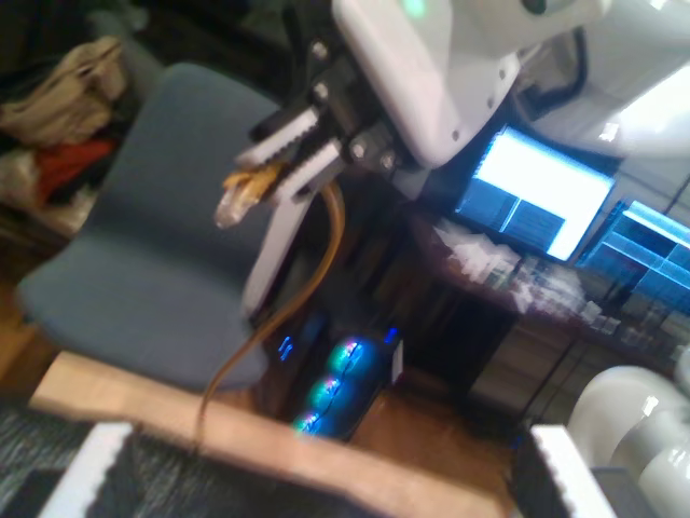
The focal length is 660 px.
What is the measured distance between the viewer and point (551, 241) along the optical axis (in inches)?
86.32

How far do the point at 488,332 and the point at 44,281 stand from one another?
1775 millimetres

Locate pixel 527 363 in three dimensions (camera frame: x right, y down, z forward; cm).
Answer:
(74.5, 40.6, 271.0)

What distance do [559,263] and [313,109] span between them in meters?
2.111

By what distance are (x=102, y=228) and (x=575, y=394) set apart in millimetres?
2033

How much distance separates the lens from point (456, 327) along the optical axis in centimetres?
269.6

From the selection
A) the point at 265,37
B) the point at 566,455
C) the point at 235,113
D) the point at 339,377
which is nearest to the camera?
the point at 566,455

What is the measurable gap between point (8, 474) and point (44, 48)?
1.768m

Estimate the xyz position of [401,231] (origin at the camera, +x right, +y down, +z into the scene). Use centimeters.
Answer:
(21.1, -12.4, 250.5)

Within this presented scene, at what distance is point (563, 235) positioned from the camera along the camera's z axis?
218.1 centimetres

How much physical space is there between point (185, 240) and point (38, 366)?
619mm

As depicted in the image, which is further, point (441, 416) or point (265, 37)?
point (441, 416)

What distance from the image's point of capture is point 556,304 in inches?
77.14

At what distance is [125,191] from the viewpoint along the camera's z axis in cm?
157.2

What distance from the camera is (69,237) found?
79.13 inches

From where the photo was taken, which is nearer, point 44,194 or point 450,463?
point 44,194

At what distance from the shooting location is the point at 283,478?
25.01 inches

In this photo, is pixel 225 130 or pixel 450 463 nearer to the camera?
pixel 225 130

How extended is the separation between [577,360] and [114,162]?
6.462ft

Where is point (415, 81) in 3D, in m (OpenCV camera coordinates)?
(0.030, -0.078, 0.283)

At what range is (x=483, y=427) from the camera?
2809 mm

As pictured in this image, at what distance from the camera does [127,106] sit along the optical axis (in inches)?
73.09

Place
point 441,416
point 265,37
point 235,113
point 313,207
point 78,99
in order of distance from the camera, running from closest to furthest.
point 235,113, point 78,99, point 265,37, point 313,207, point 441,416
